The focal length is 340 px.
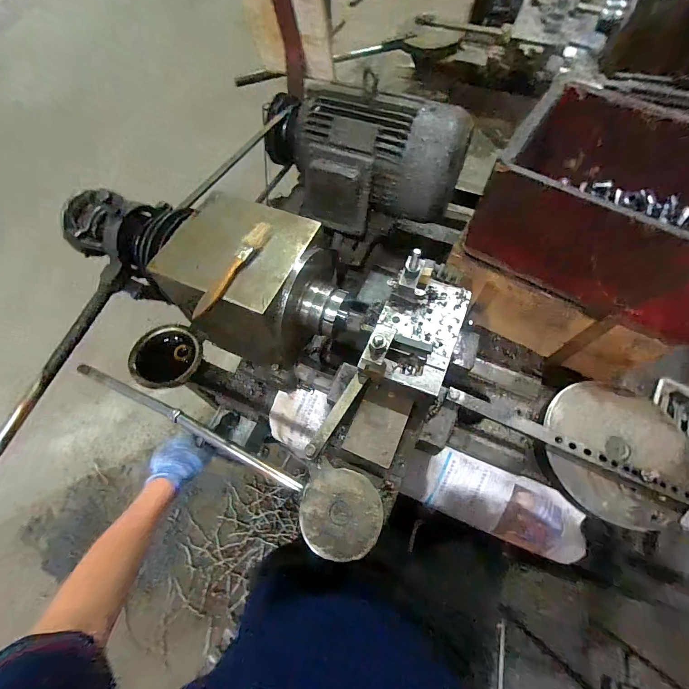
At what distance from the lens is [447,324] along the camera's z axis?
1.594ft

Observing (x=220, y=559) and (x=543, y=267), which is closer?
(x=543, y=267)

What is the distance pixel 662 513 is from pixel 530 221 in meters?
0.43

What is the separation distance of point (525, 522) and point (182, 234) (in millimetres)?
653

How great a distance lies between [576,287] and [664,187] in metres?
0.24

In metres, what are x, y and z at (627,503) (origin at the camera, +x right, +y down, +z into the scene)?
(0.361, 0.204, 0.429)

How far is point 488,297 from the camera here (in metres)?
0.61

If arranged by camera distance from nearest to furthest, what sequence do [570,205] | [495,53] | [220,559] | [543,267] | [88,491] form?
1. [570,205]
2. [543,267]
3. [495,53]
4. [220,559]
5. [88,491]

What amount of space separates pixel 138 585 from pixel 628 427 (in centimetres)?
140.0

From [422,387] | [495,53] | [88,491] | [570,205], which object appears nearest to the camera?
[422,387]

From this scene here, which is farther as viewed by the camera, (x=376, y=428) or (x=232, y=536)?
(x=232, y=536)

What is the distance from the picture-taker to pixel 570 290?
0.53 metres

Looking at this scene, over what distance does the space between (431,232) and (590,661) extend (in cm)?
133.3

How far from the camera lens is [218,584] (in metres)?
1.09

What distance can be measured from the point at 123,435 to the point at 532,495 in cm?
146.8

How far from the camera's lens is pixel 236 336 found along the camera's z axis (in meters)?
0.64

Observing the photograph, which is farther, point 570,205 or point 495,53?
point 495,53

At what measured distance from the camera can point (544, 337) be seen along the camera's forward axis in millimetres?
617

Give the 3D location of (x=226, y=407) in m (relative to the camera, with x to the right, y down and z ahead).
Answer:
(-0.246, 0.131, 0.696)

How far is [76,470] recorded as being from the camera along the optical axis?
135.3 cm

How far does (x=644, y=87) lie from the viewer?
2.238 ft

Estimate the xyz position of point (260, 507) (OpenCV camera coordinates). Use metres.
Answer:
(-0.303, 0.589, 1.200)

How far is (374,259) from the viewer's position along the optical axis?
0.85 metres
